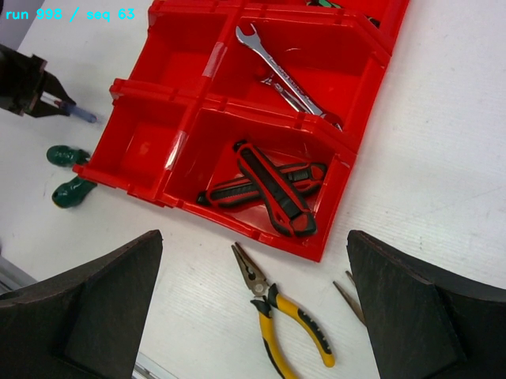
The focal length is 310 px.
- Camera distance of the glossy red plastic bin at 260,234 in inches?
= 11.2
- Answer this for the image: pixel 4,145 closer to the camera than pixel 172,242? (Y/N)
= N
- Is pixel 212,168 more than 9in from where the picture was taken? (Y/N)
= Y
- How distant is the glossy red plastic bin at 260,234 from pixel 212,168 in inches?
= 5.6
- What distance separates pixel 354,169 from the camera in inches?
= 13.7
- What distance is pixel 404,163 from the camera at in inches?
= 13.2
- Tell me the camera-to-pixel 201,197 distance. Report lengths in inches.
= 15.0
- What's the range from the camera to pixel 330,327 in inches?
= 12.4
